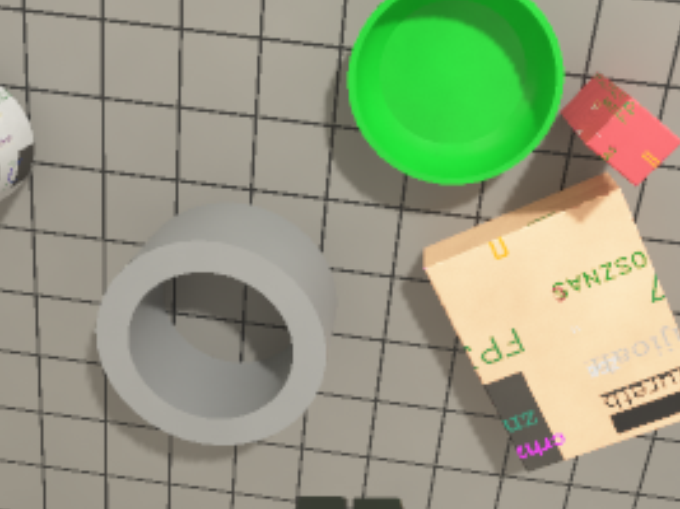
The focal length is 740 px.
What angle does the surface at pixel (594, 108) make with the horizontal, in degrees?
90
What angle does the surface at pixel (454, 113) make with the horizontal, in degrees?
0
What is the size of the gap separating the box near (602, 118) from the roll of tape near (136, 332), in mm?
133
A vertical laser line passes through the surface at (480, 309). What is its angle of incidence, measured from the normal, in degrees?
0
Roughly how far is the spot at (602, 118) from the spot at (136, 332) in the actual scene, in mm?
229
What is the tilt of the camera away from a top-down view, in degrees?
25
